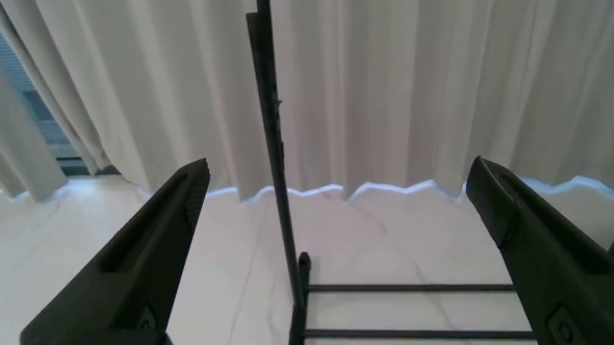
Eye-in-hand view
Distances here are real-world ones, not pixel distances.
Measure the straight-line distance from pixel (368, 123) to pixel (580, 88). about 0.70 metres
How far away from the viewer does pixel (187, 132) sit? about 1.32 metres
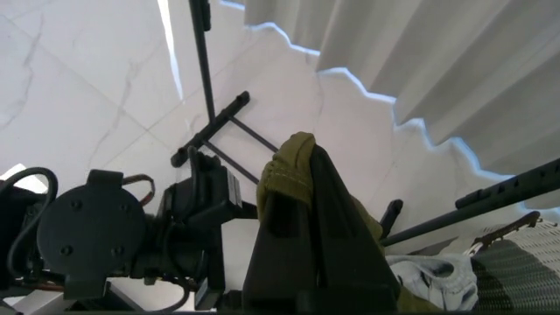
Measure the straight-line distance from pixel (391, 63) to pixel (287, 14). about 0.50 metres
How far away from the viewer does pixel (237, 53) sit? about 1.27 metres
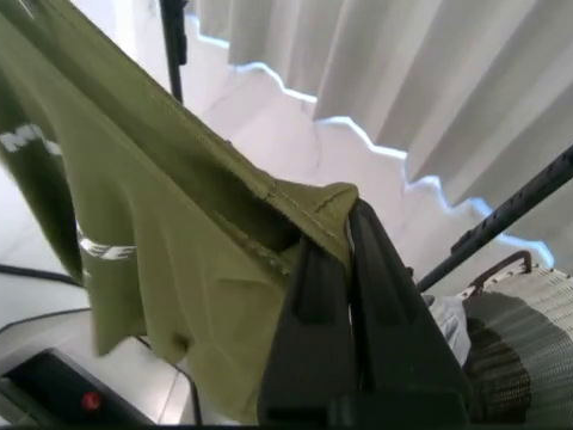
Measure the straight-line distance from pixel (564, 129) to pixel (6, 401). about 1.28 metres
How far away from the viewer does pixel (522, 87) sit? about 0.98 metres
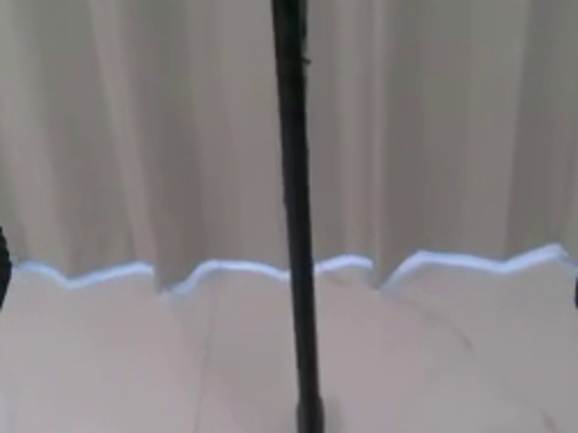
Measure the straight-line distance from pixel (95, 17) to pixel (423, 319). about 0.77 metres
How far away from the viewer does pixel (28, 294) sit? about 1.43 metres
